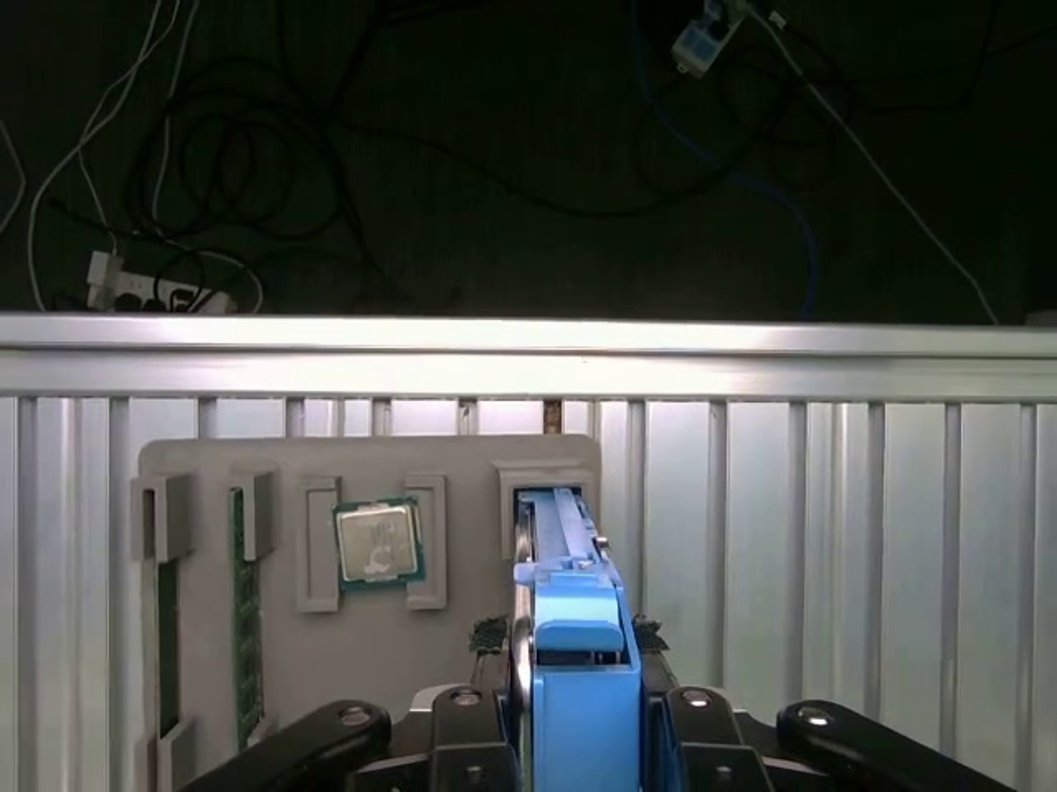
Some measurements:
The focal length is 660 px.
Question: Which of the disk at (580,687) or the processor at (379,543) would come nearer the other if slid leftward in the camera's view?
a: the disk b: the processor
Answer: a

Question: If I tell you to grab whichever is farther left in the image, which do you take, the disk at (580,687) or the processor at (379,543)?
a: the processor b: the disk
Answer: a

